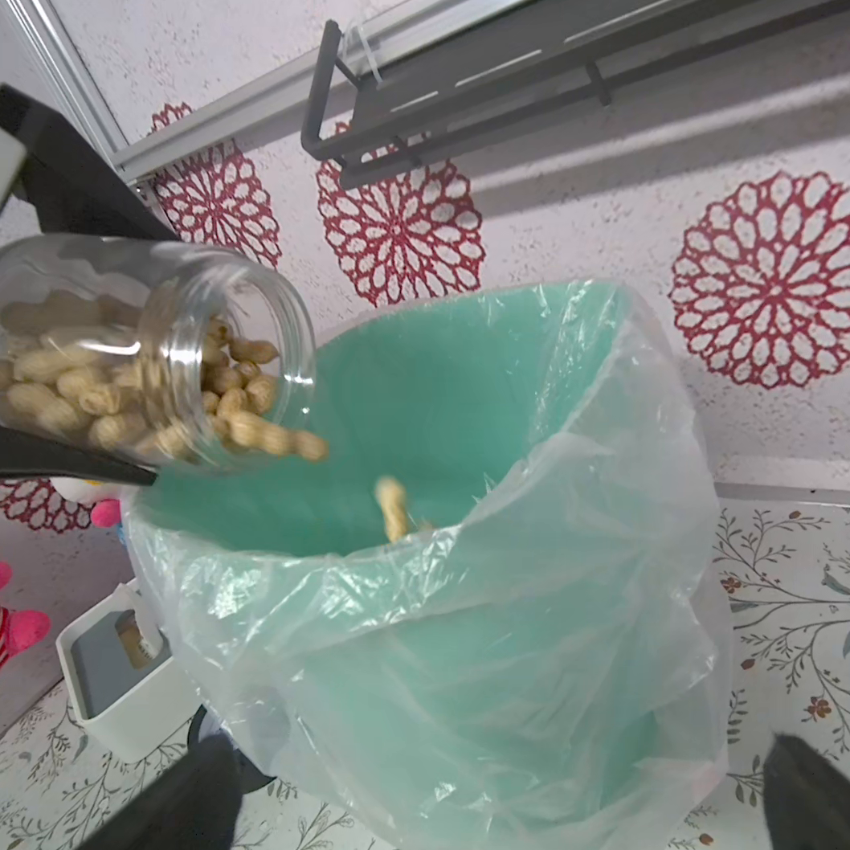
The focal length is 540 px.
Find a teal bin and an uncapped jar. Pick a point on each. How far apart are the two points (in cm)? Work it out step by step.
Teal bin: at (491, 326), depth: about 33.1 cm
Uncapped jar: at (113, 358), depth: about 18.3 cm
Gap in the image plane: about 13.3 cm
Depth gap = 33.1 - 18.3 = 14.8 cm
Distance = sqrt(gap in the image plane^2 + depth gap^2) = sqrt(13.3^2 + 14.8^2) = 19.9 cm
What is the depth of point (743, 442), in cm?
53.3
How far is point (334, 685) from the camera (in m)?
0.171
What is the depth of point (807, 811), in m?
0.084
